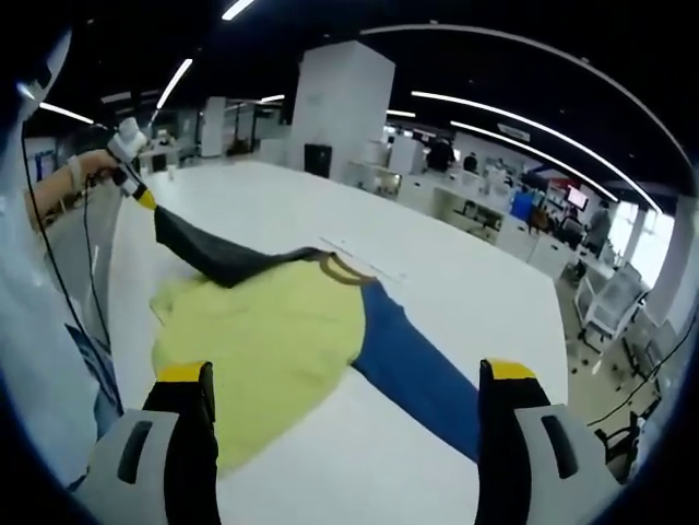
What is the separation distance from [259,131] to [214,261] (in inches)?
269.77

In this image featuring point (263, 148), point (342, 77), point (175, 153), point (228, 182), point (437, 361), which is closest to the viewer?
point (437, 361)

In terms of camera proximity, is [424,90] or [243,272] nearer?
[243,272]

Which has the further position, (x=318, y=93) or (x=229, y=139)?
(x=229, y=139)

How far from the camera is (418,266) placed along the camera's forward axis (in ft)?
1.95

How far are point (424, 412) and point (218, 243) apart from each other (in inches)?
18.57

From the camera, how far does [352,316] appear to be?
392 millimetres

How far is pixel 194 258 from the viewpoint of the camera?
1.262 ft

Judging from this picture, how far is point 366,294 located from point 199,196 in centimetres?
86.9

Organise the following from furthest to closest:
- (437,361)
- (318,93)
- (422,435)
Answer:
(318,93), (437,361), (422,435)

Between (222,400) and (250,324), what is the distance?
14.0 centimetres

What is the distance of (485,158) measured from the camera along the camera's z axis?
5370mm

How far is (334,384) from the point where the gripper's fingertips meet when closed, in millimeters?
183

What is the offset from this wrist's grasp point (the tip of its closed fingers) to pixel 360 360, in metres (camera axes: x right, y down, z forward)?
(0.011, 0.087, 0.187)

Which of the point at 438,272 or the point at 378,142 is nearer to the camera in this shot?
the point at 438,272

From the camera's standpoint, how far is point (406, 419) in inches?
9.44

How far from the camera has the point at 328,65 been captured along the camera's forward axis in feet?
7.86

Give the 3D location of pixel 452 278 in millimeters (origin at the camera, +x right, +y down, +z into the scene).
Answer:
(284, 43, 568)

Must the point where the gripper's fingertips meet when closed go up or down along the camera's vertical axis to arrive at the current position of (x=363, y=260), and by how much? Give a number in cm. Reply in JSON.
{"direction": "up", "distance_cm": 5.9}

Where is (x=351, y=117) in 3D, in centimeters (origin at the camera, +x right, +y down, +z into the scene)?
(7.4, -197.2, 271.7)

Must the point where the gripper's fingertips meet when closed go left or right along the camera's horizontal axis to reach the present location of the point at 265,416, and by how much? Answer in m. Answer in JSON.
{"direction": "left", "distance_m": 0.105}

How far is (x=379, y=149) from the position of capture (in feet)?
8.28

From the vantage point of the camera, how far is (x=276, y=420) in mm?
215

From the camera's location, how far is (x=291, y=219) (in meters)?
0.73

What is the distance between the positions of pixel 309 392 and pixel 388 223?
0.69 m

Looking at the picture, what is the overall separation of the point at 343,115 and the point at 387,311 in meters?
2.96

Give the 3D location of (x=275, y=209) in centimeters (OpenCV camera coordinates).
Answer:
(-25.5, -19.2, 80.2)
